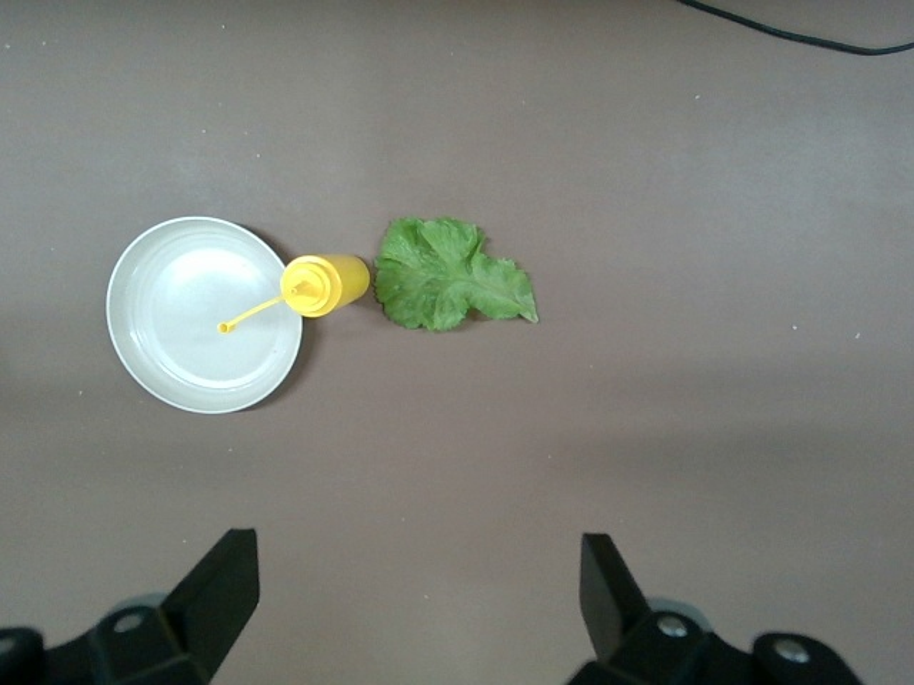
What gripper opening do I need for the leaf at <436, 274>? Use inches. 3.9 in
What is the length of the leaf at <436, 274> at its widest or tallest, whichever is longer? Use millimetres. 148 mm
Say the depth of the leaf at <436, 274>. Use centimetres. 54.9 cm
